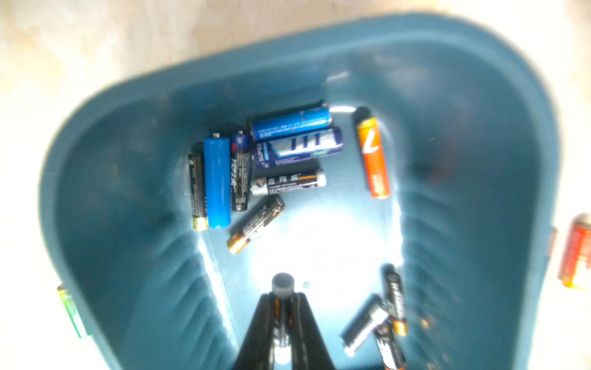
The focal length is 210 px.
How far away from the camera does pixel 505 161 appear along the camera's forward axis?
6.6 centimetres

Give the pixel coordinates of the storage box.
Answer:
(128, 160)

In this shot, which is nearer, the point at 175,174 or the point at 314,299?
the point at 175,174

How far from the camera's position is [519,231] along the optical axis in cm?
7.0

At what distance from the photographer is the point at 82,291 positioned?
0.076 meters

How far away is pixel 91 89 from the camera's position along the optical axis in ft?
0.382

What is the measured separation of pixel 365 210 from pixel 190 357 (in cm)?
13.7

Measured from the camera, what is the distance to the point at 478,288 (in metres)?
0.092

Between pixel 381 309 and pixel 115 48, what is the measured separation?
0.731ft

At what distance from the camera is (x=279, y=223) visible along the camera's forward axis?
0.440 feet

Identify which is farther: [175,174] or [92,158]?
[175,174]

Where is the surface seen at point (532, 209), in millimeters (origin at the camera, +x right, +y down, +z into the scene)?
(76, 7, 64)

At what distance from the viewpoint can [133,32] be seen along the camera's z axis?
0.109 metres

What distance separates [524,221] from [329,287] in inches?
4.29

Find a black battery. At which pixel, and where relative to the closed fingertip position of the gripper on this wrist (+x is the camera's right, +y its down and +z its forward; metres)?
[257,223], offset (-0.019, -0.029, 0.032)

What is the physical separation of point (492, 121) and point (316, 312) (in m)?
0.145

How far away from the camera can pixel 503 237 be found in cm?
7.6

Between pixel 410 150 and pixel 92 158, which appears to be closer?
pixel 92 158

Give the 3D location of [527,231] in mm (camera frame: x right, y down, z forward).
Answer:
(78, 14, 68)
